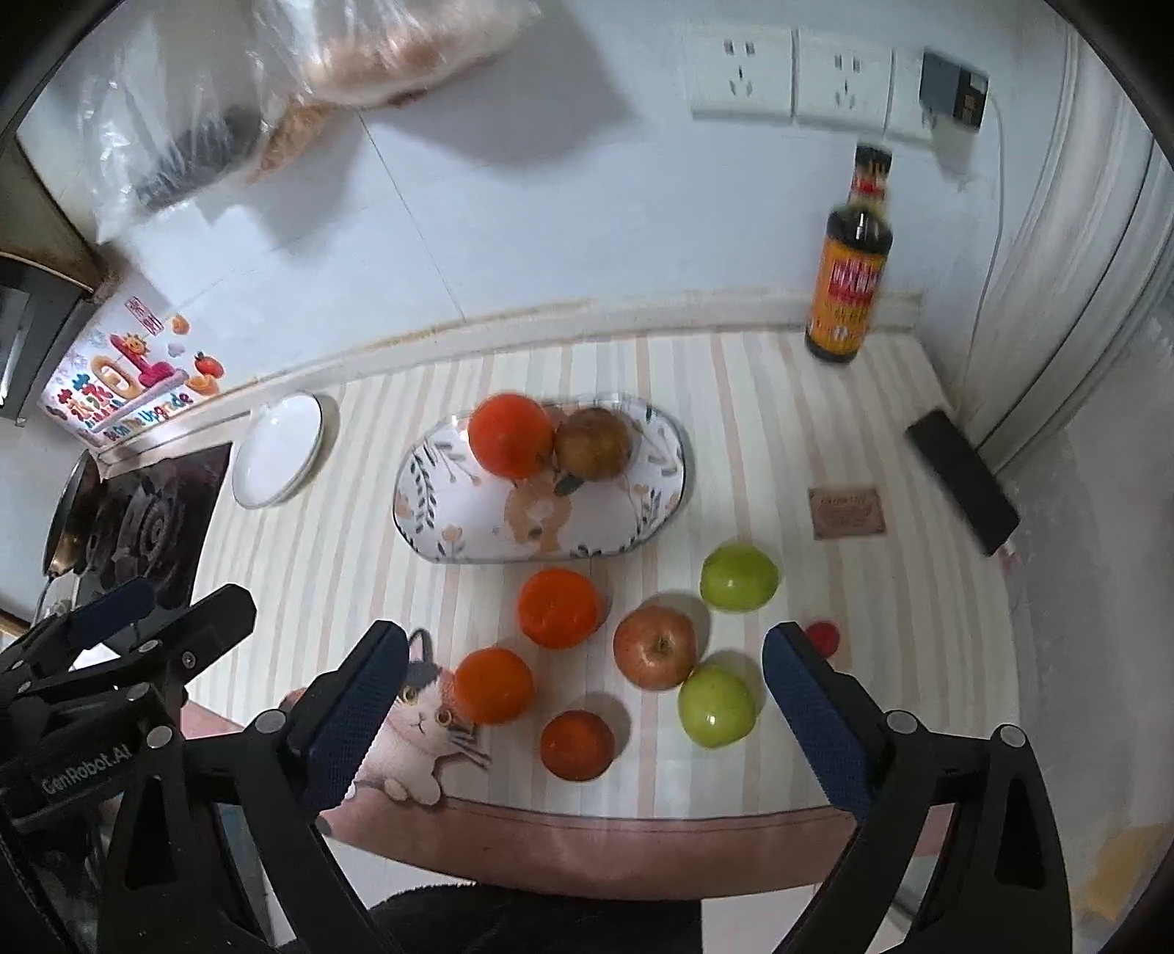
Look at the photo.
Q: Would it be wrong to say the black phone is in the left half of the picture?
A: Yes.
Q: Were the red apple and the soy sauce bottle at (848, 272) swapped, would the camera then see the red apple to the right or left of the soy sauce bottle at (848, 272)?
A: Right.
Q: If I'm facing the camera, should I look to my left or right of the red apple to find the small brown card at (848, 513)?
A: Left.
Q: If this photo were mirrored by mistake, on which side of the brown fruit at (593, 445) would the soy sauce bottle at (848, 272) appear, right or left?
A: Left.
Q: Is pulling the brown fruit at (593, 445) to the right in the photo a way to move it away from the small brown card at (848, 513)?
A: No.
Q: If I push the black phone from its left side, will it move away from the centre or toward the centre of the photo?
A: Away from the centre.
